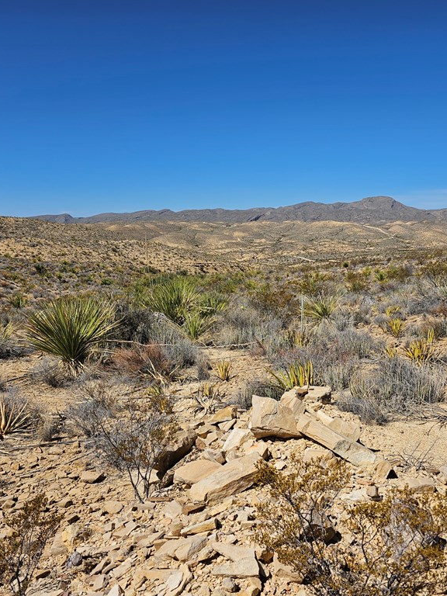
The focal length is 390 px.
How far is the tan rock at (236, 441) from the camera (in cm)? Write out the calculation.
Endpoints: (222, 450), (252, 432)
Real size ≈ 39.0 cm
Size in pixels = √((252 - 222)² + (450 - 432)²) = 35 px
Depth = focal length · real size / size in pixels = 390 · 39.0 / 35 = 434.6 cm
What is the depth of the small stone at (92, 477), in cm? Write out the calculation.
Endpoints: (80, 477), (105, 477)
Real size ≈ 26.6 cm
Size in pixels = 105 - 80 = 25 px
Depth = focal length · real size / size in pixels = 390 · 26.6 / 25 = 415.0 cm
